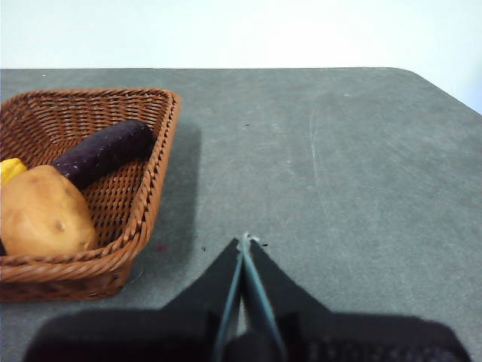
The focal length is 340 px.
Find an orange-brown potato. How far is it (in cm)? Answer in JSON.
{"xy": [46, 214], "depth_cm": 22.5}
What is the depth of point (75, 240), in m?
0.227
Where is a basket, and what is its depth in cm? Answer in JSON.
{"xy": [44, 122], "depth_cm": 39.9}
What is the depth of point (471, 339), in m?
0.228
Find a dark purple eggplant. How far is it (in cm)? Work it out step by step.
Pixel: (126, 141)
Edges: (94, 133), (112, 171)
Span in pixels = sqrt((112 - 94)^2 + (171 - 133)^2) = 42 px
Real span ≈ 4.2 cm
Distance = focal length * real span / span in pixels = 340 * 4.2 / 42 = 34.0 cm
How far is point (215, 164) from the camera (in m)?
0.401
